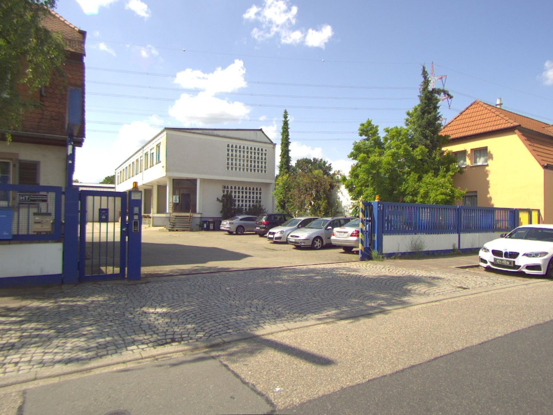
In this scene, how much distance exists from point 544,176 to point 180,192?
29.9 m

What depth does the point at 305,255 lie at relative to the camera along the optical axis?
12.6 meters

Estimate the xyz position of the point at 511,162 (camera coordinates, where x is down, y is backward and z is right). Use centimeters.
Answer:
(-239, -1937, 1279)

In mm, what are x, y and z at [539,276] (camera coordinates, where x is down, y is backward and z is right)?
(1735, -9317, 6882)

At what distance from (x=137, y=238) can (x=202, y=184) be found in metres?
24.6

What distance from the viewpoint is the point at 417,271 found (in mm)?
9391

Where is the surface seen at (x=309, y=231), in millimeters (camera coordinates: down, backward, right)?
(1093, -16363, 1570)

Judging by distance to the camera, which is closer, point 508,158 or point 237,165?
point 508,158

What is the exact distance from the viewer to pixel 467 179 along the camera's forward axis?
21.3m

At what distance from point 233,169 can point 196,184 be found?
159 inches

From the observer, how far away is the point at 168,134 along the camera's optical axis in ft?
95.1

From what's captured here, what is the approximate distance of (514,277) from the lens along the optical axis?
9.23 meters

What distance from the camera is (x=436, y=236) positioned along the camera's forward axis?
13.7 meters

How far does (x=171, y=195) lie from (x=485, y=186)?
79.8ft

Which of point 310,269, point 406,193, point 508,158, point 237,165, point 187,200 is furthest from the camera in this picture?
point 187,200

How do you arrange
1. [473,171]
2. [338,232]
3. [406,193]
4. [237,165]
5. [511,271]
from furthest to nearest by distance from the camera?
[237,165] → [473,171] → [406,193] → [338,232] → [511,271]

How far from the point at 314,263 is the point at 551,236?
7.11 m

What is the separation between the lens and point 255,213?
112 ft

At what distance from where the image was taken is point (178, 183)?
3485 cm

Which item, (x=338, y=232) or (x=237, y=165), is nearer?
(x=338, y=232)

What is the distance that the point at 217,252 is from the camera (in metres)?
13.6

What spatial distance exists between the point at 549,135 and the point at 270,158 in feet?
71.0

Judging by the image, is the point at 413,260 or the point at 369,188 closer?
the point at 413,260
